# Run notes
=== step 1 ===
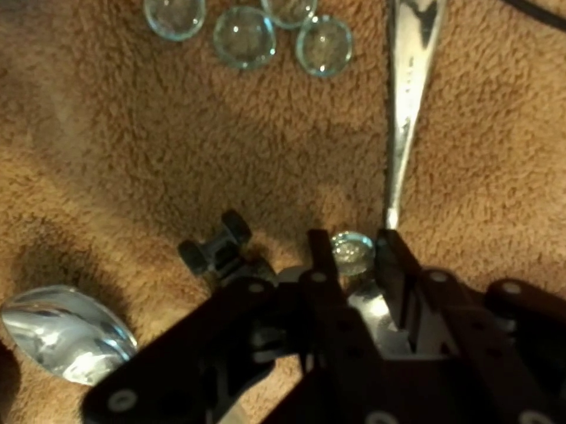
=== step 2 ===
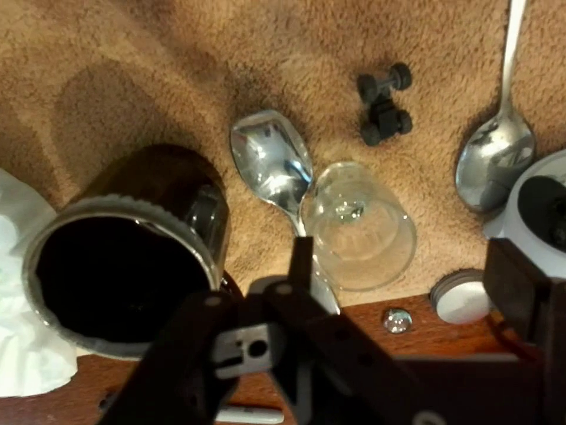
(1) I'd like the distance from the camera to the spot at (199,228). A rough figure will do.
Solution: about 7 inches
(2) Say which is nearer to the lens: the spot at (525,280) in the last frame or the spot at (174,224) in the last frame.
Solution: the spot at (525,280) in the last frame
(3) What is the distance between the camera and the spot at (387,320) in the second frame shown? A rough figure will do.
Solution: about 12 inches
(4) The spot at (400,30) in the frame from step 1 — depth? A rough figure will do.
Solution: about 6 inches
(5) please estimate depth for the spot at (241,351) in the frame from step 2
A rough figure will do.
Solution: about 5 inches
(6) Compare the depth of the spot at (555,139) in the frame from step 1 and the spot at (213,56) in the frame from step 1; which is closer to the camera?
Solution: the spot at (213,56) in the frame from step 1
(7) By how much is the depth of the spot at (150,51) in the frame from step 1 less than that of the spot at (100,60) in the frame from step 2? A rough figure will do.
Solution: 3 inches
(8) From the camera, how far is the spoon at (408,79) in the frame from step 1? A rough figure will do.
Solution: about 6 inches
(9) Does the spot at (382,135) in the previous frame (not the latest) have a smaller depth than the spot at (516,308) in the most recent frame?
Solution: no
